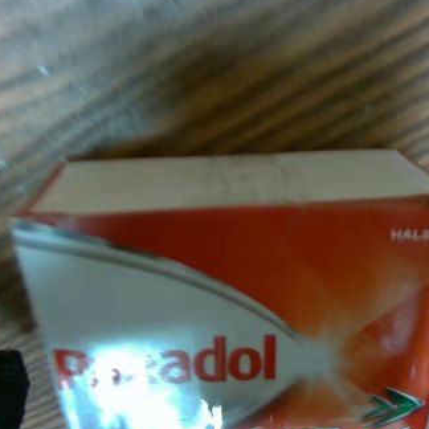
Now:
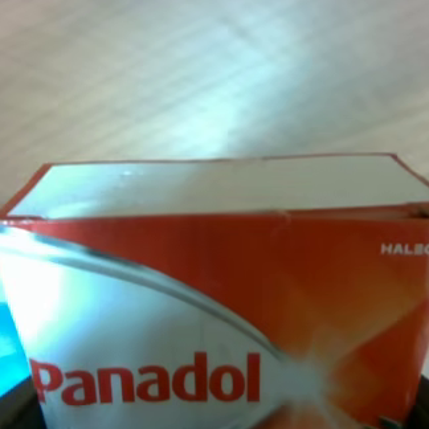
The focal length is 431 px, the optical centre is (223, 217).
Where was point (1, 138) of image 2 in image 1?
out of view
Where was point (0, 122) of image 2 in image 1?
out of view
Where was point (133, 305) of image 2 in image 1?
moved
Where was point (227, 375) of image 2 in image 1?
moved
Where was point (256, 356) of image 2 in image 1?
moved
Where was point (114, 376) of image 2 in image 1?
moved
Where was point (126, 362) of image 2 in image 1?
moved
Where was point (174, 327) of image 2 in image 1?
moved
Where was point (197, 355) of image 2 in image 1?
moved
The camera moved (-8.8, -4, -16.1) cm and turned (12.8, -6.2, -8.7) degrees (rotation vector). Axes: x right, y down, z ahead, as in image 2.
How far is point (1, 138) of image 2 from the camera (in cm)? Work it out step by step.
In image 1: out of view, so can't triangulate
Depth: about 26.1 cm
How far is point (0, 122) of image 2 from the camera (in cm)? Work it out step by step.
In image 1: out of view, so can't triangulate
Depth: about 26.0 cm
